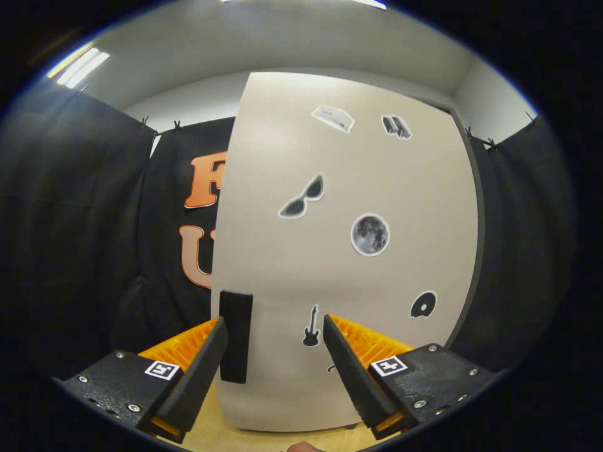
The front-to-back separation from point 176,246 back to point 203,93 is 46.6 cm.
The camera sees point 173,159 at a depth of 85.2 cm.
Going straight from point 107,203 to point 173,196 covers 34.3 cm.
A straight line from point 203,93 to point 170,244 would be 151.0 cm long.
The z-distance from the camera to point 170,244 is 79.2 cm.
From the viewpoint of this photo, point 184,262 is 77.9 cm away.
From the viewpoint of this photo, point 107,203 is 60.3 cm away.
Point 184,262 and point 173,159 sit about 59.8 cm from each other.
